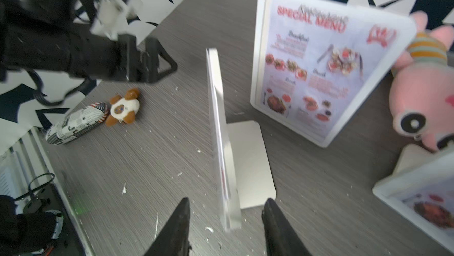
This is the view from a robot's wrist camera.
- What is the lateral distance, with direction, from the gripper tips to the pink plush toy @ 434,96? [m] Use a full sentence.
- The off-center distance of the pink plush toy @ 434,96 from the gripper centerline is 0.291 m to the right.
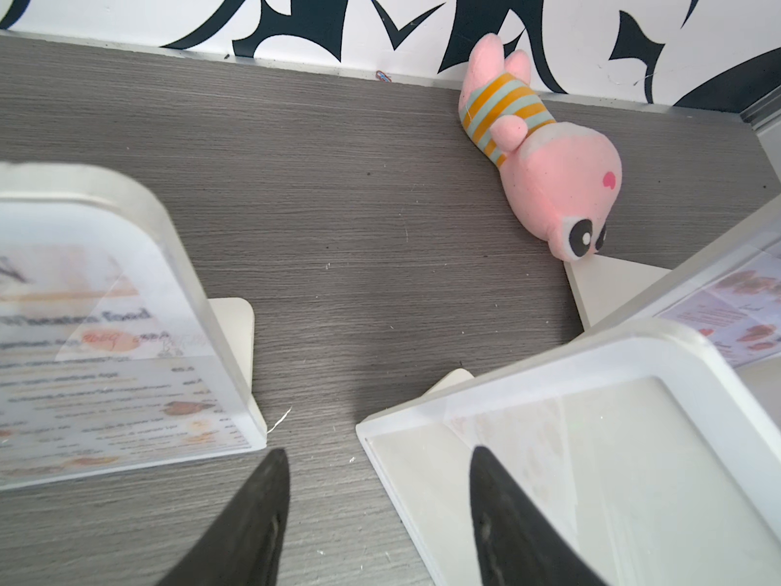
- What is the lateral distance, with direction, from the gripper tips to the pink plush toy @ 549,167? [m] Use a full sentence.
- The off-center distance of the pink plush toy @ 549,167 from the gripper centerline is 0.149 m to the right.
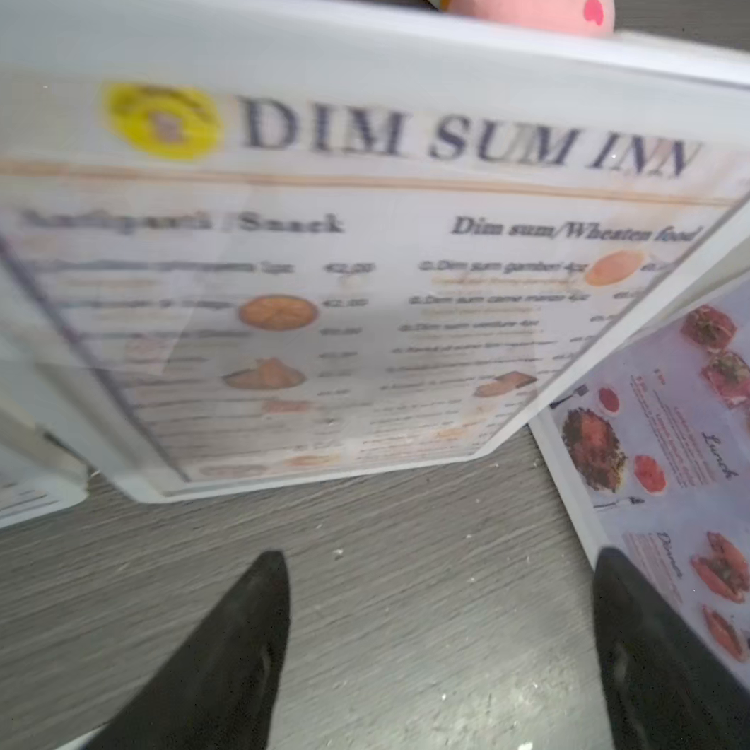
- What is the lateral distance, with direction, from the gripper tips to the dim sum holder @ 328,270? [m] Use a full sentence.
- The off-center distance of the dim sum holder @ 328,270 from the gripper centerline is 0.022 m to the left.
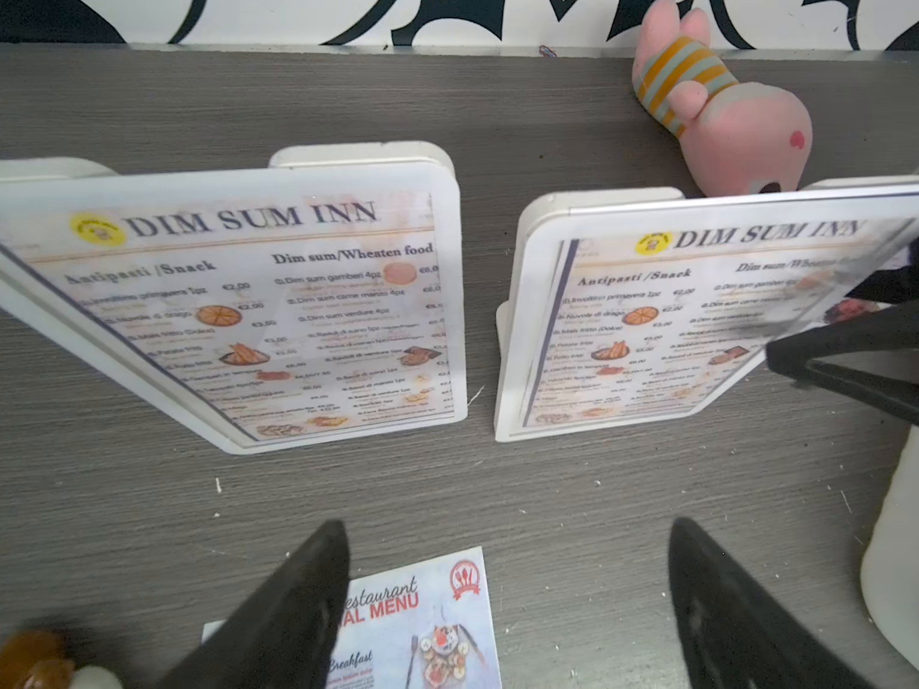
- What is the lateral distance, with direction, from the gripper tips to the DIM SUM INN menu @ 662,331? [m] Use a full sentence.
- The off-center distance of the DIM SUM INN menu @ 662,331 from the gripper centerline is 0.081 m to the right.
